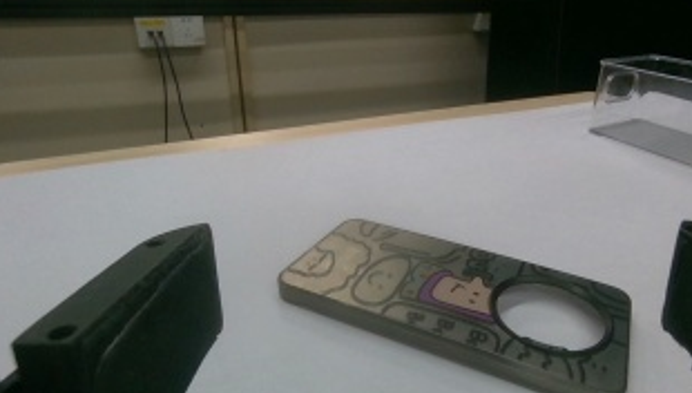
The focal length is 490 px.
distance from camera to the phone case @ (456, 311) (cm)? Estimated at 21.7 cm.
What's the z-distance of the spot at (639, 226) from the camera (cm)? I'd estimate 31.2 cm.
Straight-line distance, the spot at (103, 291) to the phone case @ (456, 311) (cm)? About 17.4 cm, straight-line.
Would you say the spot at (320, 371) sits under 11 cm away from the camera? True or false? false
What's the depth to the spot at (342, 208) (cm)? Its depth is about 33.9 cm.
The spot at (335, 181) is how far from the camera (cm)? It's about 38.0 cm away.
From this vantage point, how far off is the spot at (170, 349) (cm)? It's roughly 7.7 cm from the lens.
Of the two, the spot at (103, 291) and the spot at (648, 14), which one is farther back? The spot at (648, 14), by depth.
